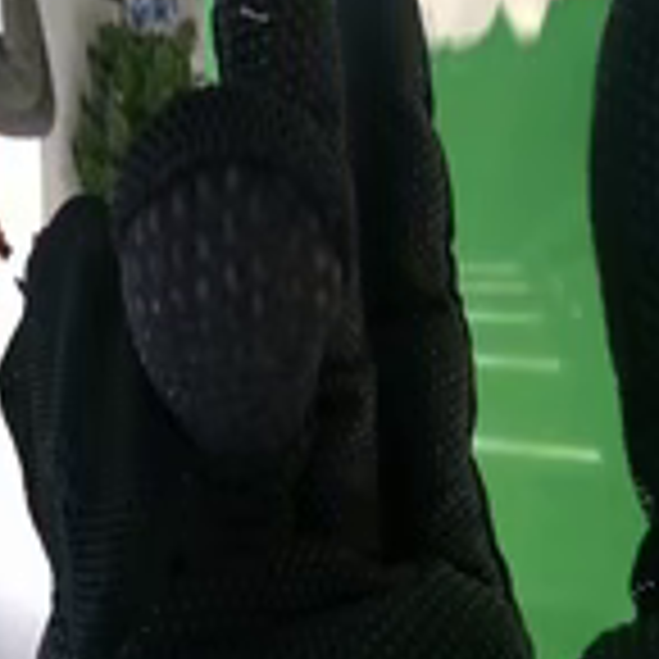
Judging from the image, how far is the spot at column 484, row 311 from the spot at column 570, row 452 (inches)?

9.6 inches

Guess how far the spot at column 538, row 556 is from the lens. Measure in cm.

120.3 centimetres

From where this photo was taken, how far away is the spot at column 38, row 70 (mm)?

1989 millimetres

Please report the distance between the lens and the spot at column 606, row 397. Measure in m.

1.152 metres

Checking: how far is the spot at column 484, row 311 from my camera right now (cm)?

119.5 centimetres

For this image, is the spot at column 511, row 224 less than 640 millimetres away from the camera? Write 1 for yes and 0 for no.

0

